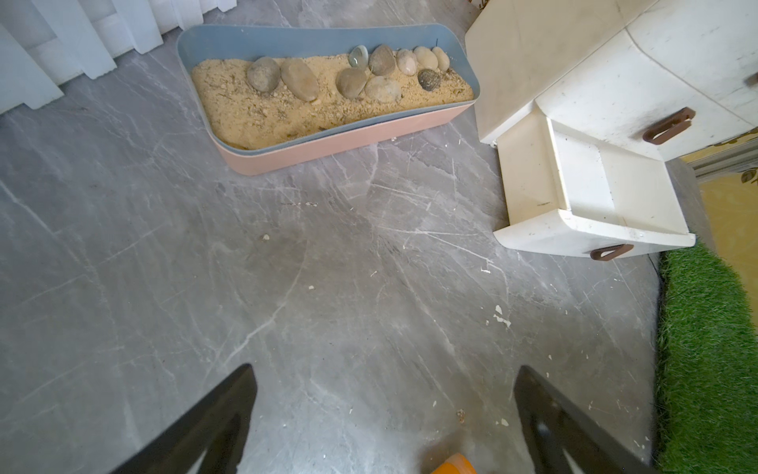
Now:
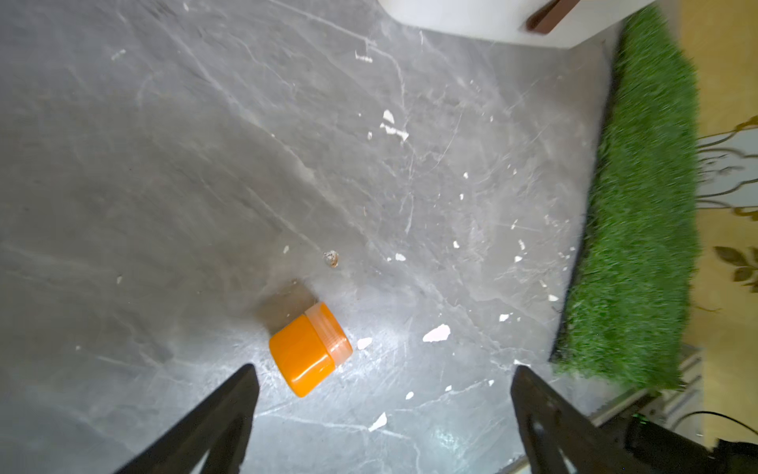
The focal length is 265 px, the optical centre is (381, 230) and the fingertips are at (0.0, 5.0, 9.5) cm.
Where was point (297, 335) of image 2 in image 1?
out of view
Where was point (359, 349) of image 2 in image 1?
out of view
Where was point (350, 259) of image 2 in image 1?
[471, 418]
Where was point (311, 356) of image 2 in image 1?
out of view
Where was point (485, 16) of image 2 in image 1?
[562, 248]
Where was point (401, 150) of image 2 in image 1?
[506, 334]
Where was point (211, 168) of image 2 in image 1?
[403, 340]
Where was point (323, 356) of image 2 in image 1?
out of view
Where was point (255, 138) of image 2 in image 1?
[425, 322]
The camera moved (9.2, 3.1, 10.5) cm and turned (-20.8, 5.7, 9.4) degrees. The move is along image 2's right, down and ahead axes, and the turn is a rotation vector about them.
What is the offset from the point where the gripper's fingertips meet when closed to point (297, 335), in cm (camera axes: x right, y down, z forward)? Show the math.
In image 1: out of view, so can't triangulate
Estimated depth ≈ 13.6 cm
Right of the camera ≈ -4.3 cm
Down from the camera ≈ 5.1 cm
From the fingertips = (right, down, depth) - fingertips = (-4.3, 5.1, 13.6) - (0.0, 5.0, 9.5) = (-4.3, 0.1, 4.1) cm
Is that point where the fingertips would close? no
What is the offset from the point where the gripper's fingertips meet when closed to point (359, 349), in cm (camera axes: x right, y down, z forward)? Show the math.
In image 1: out of view, so can't triangulate
Estimated depth ≈ 17.8 cm
Right of the camera ≈ -1.5 cm
Down from the camera ≈ 7.5 cm
From the fingertips = (right, down, depth) - fingertips = (-1.5, 7.5, 17.8) - (0.0, 5.0, 9.5) = (-1.5, 2.5, 8.3) cm
Is that point where the fingertips would close? no
